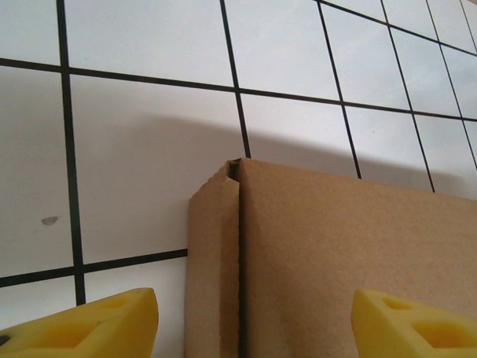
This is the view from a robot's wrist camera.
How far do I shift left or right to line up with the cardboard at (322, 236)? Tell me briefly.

Roughly 1.2 inches right.

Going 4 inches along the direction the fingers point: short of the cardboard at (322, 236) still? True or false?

False

